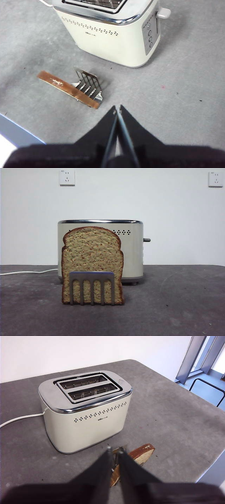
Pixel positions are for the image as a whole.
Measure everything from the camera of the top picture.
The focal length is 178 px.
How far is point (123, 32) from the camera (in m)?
0.37
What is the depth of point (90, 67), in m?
0.53
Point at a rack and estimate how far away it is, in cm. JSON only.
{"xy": [89, 86], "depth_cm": 49.4}
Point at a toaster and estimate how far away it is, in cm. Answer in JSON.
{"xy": [114, 23], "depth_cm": 35.4}
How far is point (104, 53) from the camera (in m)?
0.49
